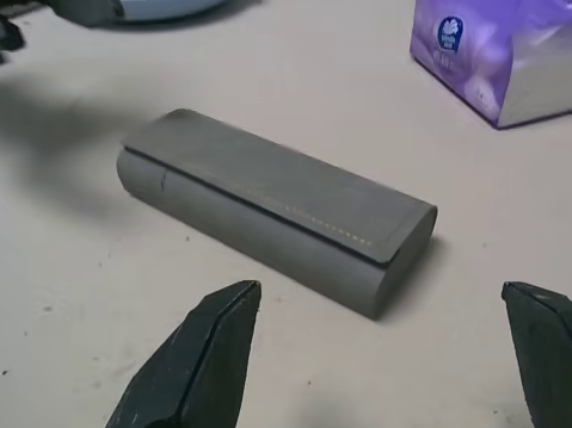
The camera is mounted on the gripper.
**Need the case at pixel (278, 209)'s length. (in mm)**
Somewhere around 153 mm.

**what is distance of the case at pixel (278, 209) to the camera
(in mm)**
Close to 205 mm.

